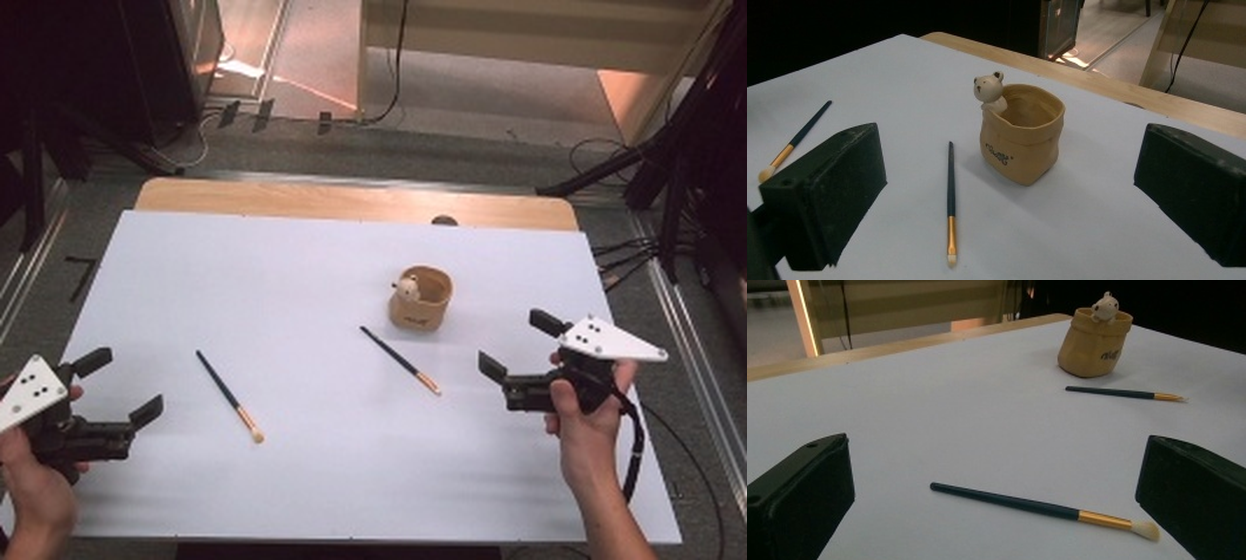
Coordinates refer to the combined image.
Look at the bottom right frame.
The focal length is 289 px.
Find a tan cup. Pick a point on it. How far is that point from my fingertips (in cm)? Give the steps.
Where the fingertips would meet: pixel (989, 444), depth ≈ 11.2 cm
Tan cup: pixel (1092, 343), depth ≈ 36.9 cm
Ahead = object depth - fingertip depth = 36.9 - 11.2 = 25.7 cm
Right of the fingertips ≈ 15.5 cm
Down from the fingertips ≈ -12.6 cm
Straight-line distance = √(ahead² + right² + down²) = √(25.7² + 15.5² + (-12.6)²) = 32.5 cm
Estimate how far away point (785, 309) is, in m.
2.813
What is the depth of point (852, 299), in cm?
140.0
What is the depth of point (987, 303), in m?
1.918
